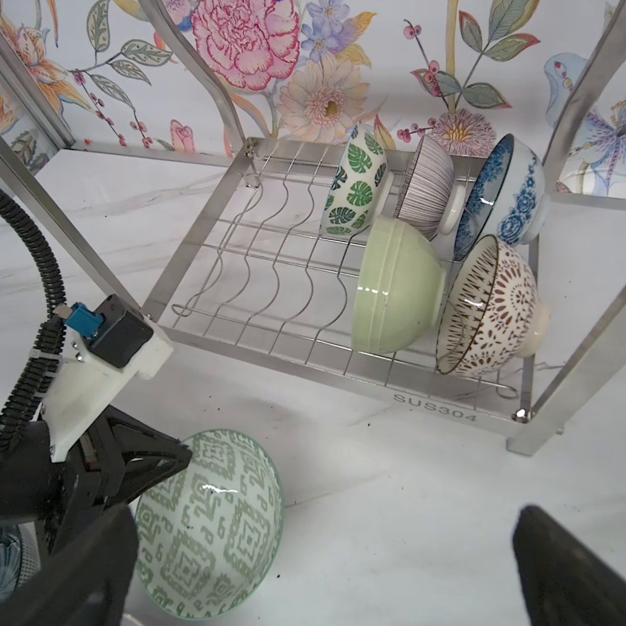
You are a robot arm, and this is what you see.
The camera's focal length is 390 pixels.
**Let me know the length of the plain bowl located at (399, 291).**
Roughly 96 millimetres.

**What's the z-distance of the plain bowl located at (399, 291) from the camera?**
Roughly 289 millimetres.

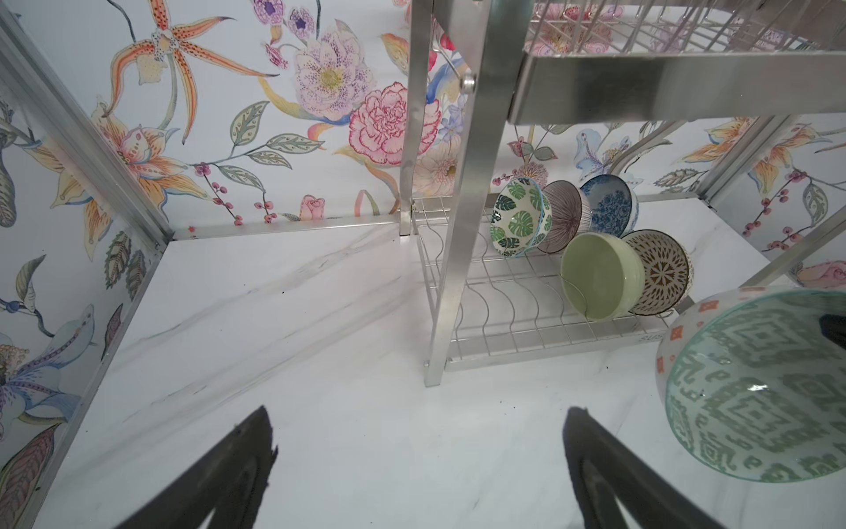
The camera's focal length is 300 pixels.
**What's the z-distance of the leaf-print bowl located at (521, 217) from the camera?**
Roughly 521 millimetres.

